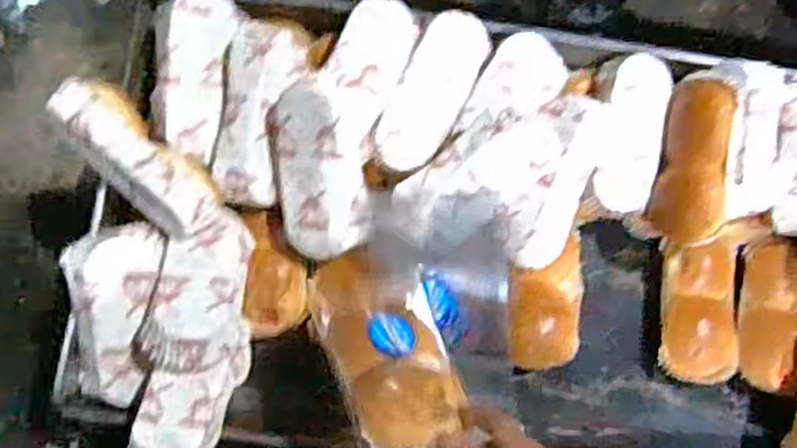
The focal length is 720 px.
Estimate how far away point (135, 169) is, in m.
0.528
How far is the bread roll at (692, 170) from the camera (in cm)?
61.1
